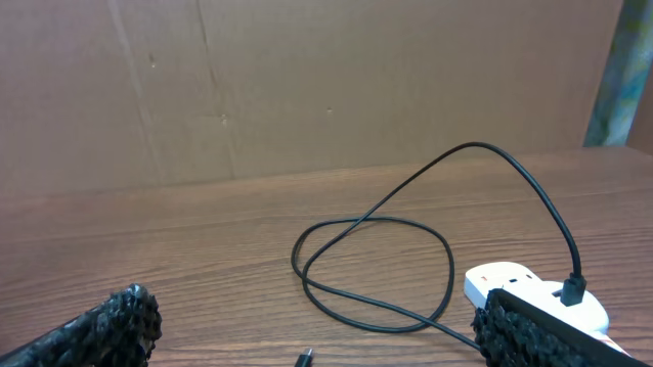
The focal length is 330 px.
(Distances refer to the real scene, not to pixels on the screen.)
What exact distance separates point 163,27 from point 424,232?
523 millimetres

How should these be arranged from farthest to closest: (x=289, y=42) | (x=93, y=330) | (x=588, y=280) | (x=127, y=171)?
1. (x=127, y=171)
2. (x=289, y=42)
3. (x=588, y=280)
4. (x=93, y=330)

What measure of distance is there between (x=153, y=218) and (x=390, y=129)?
438 mm

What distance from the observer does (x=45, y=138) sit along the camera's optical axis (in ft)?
2.004

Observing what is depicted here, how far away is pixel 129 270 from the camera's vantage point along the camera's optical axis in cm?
41.6

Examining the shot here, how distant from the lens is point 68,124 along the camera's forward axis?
23.68 inches

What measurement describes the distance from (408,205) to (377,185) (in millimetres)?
83

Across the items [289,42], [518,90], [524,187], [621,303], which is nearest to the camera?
[621,303]

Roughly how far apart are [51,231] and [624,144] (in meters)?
1.031

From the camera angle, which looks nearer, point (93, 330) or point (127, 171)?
point (93, 330)

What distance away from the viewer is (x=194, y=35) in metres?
0.547

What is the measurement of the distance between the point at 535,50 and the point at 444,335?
51.9 centimetres

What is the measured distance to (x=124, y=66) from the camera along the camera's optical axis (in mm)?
564

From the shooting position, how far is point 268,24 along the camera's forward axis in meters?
0.542

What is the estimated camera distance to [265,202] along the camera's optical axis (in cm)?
54.6

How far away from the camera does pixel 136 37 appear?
546mm

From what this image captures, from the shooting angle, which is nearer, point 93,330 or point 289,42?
point 93,330

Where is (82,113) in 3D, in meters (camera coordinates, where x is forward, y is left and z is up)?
(0.594, 0.445, 0.127)

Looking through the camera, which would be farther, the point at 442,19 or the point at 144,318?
the point at 442,19

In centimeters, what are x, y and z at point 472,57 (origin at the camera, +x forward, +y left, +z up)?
(56.8, -25.0, 21.6)

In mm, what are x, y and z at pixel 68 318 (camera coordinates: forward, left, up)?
(351, 278, -145)

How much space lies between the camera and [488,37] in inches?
21.83

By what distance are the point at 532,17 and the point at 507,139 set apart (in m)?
0.208
